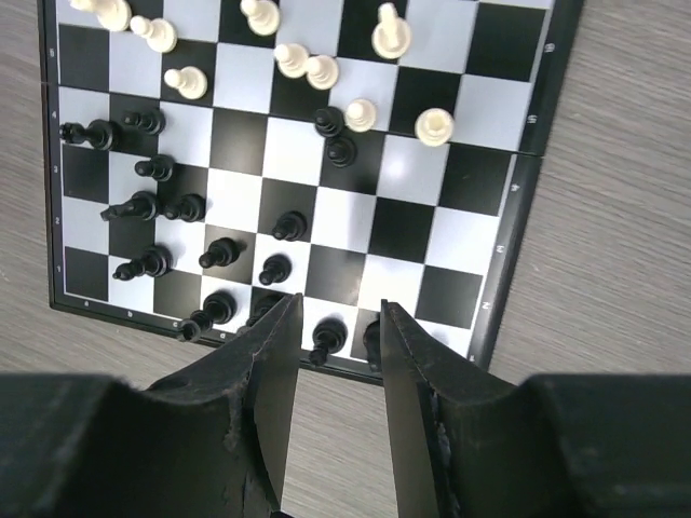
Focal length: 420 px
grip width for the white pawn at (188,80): 1.5 cm.
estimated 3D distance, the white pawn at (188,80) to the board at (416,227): 14.0 cm.
